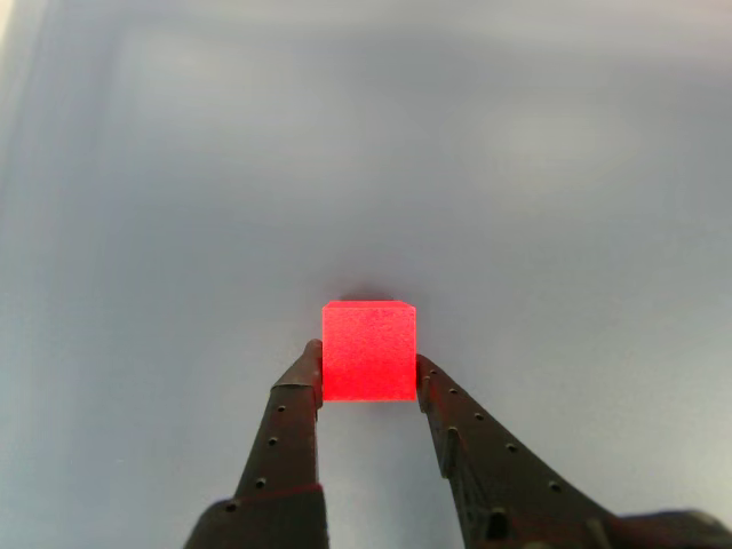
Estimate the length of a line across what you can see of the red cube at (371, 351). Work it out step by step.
Real span ≈ 3.8 cm
Edges: (323, 351), (416, 351)
Span in pixels = 416 − 323 = 93 px
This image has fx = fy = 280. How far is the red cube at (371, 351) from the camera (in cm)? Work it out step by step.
Distance = focal length × real span ÷ span in pixels = 280 × 3.8 ÷ 93 = 11.4 cm
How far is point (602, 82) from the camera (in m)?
0.152
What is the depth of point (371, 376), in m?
0.114
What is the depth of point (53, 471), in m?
0.144
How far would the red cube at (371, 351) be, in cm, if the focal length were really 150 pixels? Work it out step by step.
Distance = focal length × real span ÷ span in pixels = 150 × 3.8 ÷ 93 = 6.1 cm
